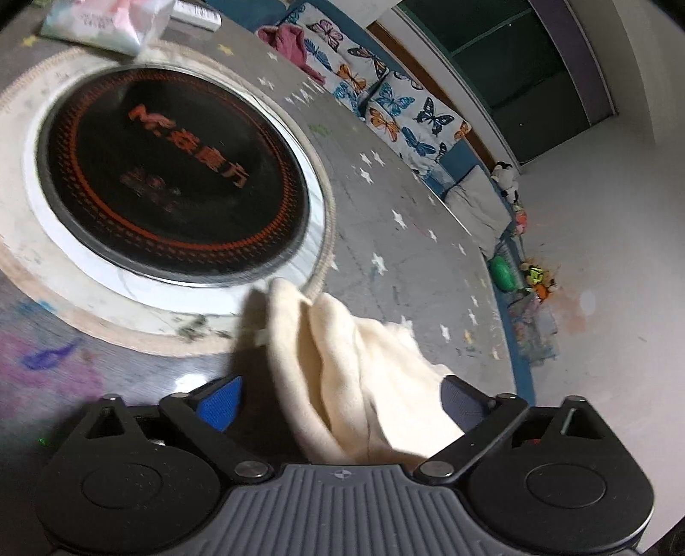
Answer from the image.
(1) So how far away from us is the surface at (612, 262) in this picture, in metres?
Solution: about 1.704 metres
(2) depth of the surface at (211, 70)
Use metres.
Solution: about 0.248 metres
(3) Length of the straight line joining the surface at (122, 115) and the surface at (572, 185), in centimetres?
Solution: about 308.9 centimetres
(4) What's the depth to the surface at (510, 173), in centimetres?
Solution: about 205.3 centimetres
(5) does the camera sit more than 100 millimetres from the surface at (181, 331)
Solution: yes
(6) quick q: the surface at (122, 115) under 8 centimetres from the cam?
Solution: no
